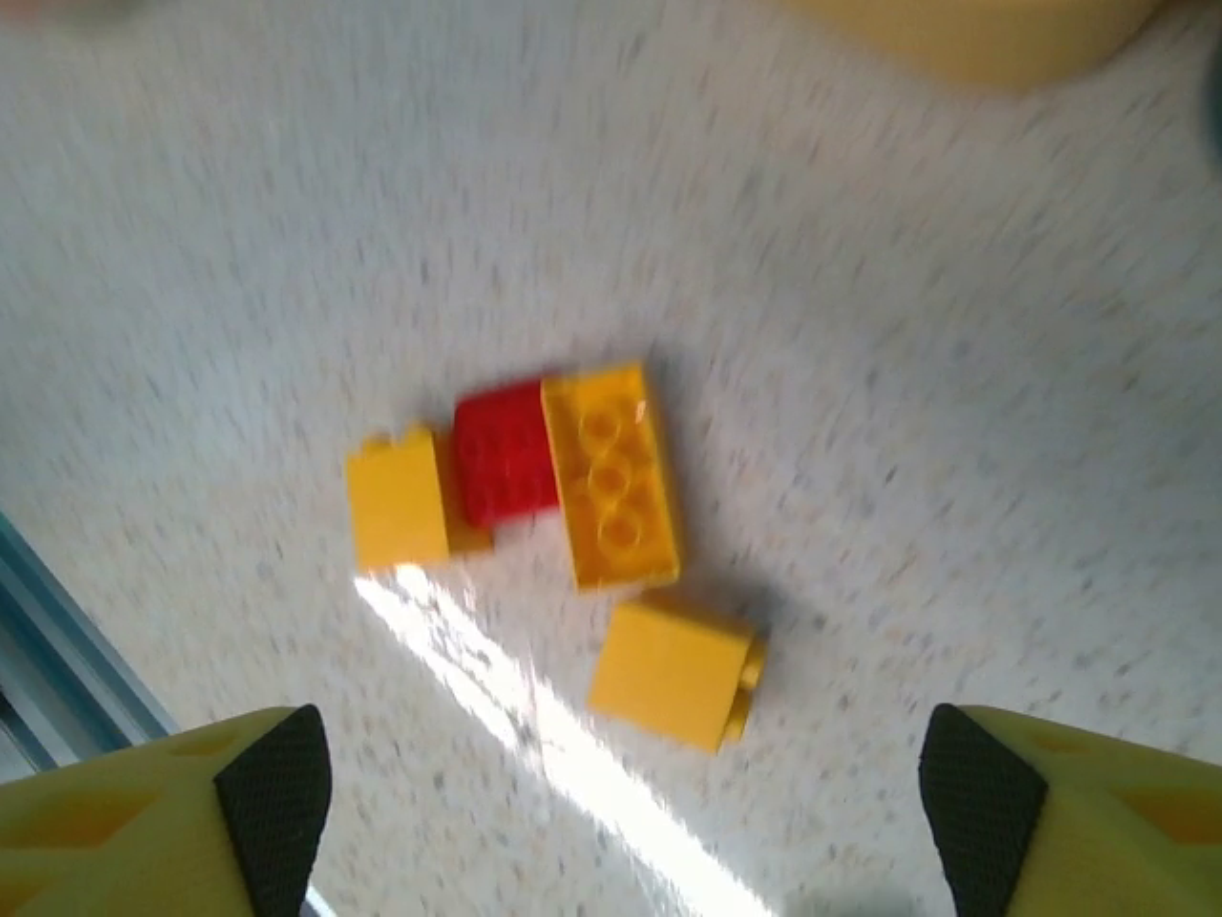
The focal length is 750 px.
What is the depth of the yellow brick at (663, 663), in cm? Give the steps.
Actual size ≈ 4.4 cm
Edges: (605, 643), (751, 694)
Size in pixels = √((751 - 605)² + (694 - 643)²) = 155 px
Distance = focal length × actual size / size in pixels = 750 × 4.4 / 155 = 21.3 cm
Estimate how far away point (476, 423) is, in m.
0.23
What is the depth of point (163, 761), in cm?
7.4
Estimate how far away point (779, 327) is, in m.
0.23
